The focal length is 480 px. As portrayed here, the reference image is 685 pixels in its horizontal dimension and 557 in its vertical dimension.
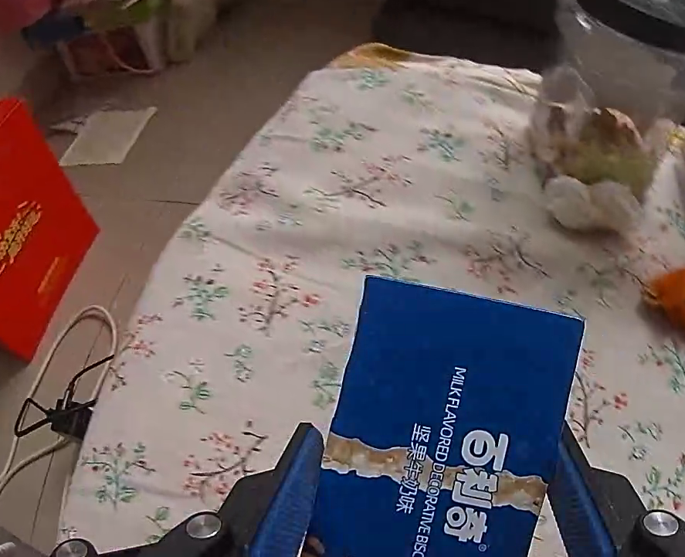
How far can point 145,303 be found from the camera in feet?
1.033

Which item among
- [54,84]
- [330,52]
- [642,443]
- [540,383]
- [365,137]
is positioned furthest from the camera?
[54,84]

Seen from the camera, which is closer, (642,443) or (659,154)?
(642,443)

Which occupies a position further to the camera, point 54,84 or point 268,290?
point 54,84

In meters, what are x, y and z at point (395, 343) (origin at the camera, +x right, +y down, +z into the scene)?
(0.012, 0.015, 0.111)

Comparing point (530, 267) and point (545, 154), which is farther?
point (545, 154)

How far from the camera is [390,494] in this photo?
10.1cm

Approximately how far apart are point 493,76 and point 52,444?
681 millimetres

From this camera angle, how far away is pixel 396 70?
0.418 m

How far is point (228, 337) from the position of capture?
0.292m

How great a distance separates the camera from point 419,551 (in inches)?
3.76

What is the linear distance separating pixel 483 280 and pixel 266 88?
0.764 m

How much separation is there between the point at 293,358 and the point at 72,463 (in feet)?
1.450

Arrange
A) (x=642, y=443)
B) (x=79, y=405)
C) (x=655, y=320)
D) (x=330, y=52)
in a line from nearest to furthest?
(x=642, y=443) < (x=655, y=320) < (x=79, y=405) < (x=330, y=52)

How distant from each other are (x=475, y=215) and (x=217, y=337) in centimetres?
19.3

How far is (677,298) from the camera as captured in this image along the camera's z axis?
0.252m

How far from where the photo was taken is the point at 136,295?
2.138 feet

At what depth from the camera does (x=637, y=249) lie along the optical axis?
295mm

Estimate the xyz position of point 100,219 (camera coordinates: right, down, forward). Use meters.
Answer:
(-0.426, -0.107, 0.752)

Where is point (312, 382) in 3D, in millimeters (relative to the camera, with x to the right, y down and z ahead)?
(-18, 59, 270)

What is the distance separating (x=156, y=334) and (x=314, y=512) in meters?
0.226

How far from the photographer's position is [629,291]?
28.0cm

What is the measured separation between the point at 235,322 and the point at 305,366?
5.6 cm
